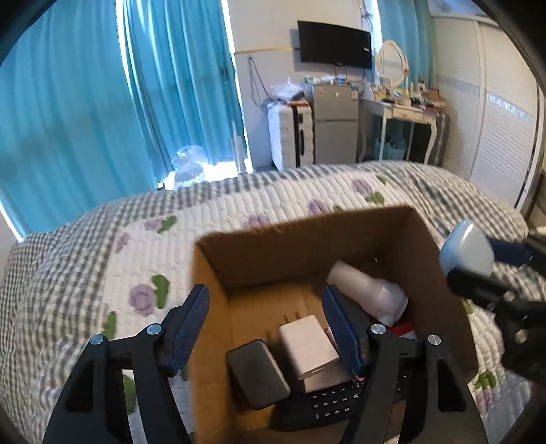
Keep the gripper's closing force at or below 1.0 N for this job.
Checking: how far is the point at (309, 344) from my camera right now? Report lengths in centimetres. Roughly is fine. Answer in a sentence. It's 16cm away.
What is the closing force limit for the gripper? 1.0 N
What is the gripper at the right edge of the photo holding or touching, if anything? A white rounded object
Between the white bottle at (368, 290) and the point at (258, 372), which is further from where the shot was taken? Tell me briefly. Farther: the white bottle
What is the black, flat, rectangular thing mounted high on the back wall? It looks like a TV or monitor screen.
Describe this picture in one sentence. An open cardboard box with assorted items inside sits on a patterned cloth in a room with blue curtains, with dark robot grippers in the foreground.
